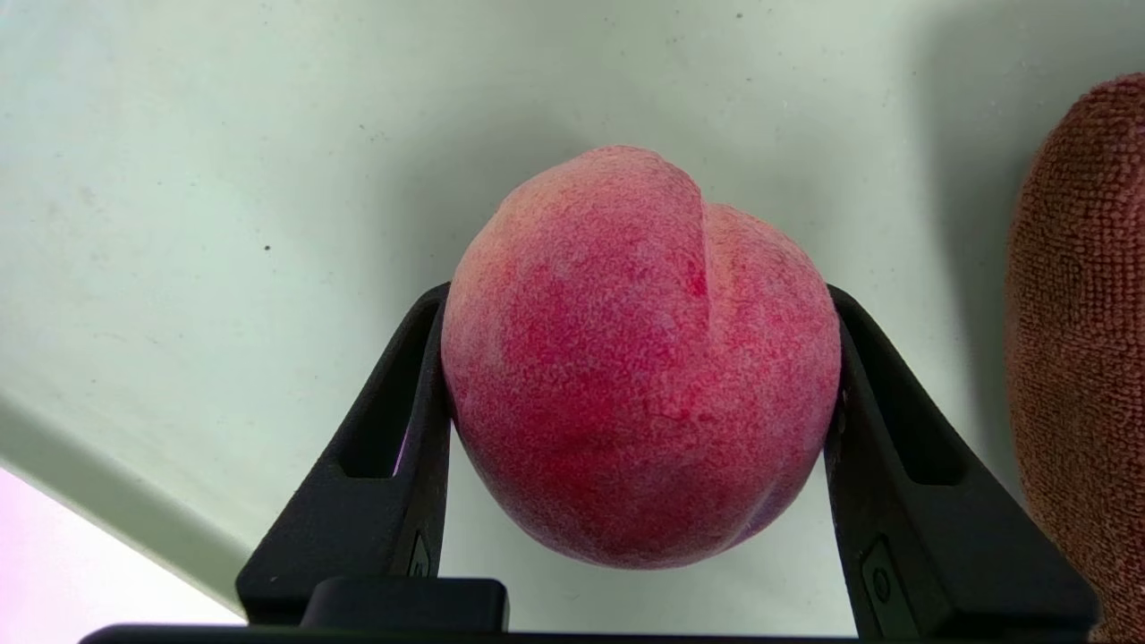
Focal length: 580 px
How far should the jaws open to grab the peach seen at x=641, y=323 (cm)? 6
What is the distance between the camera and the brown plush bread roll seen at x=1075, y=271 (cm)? 10
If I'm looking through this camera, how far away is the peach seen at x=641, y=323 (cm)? 8
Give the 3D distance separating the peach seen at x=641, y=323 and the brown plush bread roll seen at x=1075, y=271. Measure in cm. 8
